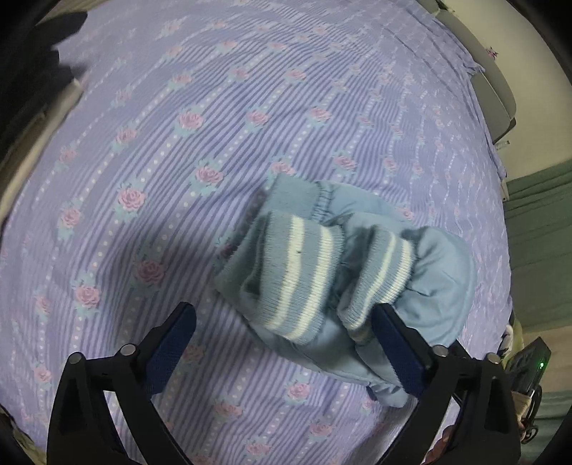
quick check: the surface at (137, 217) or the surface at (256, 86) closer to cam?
surface at (137, 217)
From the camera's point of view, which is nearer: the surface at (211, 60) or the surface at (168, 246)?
surface at (168, 246)
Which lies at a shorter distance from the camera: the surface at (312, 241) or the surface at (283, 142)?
surface at (312, 241)
